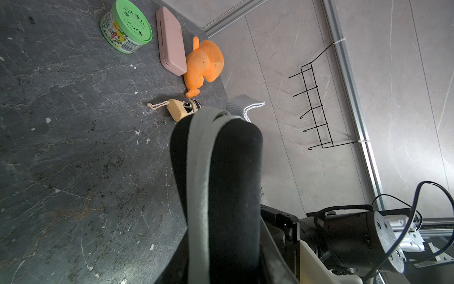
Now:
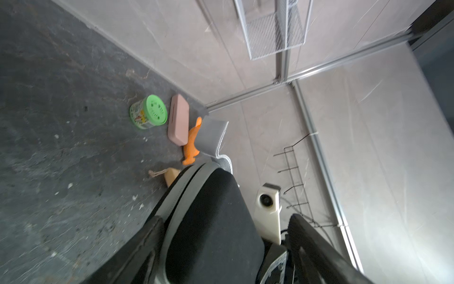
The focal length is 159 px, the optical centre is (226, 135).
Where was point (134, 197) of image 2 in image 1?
[137, 132]
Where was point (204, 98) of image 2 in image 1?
[199, 18]
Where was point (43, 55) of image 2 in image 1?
out of view
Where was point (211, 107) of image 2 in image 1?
[209, 30]
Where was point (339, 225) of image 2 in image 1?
[360, 141]
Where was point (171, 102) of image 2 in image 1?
[157, 20]
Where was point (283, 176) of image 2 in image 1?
[299, 100]
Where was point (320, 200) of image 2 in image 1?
[341, 119]
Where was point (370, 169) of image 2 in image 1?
[407, 74]
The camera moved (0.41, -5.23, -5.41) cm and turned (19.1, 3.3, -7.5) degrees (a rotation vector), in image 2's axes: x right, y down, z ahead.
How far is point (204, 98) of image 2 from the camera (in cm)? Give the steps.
Same point in image 1: (199, 18)
Lens distortion: small, but non-square pixels can throw off triangulation
Depth ≈ 80.7 cm
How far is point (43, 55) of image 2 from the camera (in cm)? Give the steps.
Same point in image 1: out of view, so can't triangulate
Depth ≈ 23.8 cm
